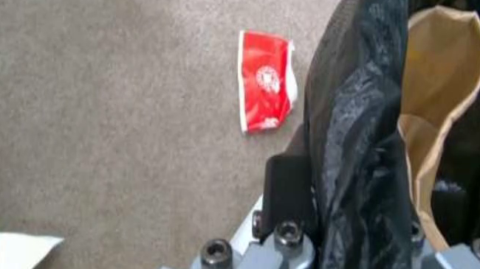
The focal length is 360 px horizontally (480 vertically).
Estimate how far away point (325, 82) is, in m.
0.108
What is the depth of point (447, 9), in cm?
15.3
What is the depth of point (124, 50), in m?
0.557
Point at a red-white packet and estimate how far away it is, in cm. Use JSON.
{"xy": [264, 81], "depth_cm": 61.0}
